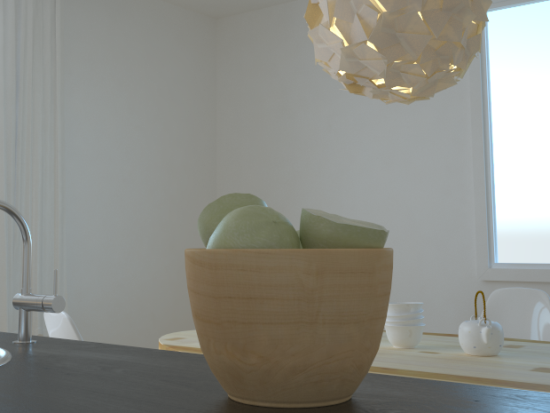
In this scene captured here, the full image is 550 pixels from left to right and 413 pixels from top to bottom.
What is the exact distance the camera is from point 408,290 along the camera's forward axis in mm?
4615

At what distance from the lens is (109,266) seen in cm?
467

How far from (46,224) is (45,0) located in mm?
1248

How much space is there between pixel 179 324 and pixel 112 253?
755 mm

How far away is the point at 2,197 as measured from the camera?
12.9ft

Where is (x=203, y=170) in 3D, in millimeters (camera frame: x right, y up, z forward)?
(-492, 245, 5390)

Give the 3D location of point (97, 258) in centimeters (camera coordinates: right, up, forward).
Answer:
(-104, -31, 460)

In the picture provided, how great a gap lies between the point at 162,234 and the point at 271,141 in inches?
37.2

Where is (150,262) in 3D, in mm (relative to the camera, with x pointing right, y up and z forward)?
(-786, -351, 4953)

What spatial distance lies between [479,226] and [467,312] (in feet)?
1.58

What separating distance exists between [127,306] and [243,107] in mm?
1578

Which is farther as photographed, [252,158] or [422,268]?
[252,158]

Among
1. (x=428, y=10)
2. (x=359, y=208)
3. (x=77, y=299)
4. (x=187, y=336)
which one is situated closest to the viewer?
(x=428, y=10)

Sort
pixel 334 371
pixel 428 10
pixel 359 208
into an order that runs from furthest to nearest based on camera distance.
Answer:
pixel 359 208
pixel 428 10
pixel 334 371

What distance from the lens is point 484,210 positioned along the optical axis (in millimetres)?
4311

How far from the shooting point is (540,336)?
3466 mm

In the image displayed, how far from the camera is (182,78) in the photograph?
5241 mm

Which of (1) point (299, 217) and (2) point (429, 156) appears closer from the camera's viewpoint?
(2) point (429, 156)

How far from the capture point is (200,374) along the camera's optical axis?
902 millimetres

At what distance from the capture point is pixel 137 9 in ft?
16.1

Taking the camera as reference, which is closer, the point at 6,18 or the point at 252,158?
the point at 6,18

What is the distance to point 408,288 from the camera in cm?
462

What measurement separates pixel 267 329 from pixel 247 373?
50 mm
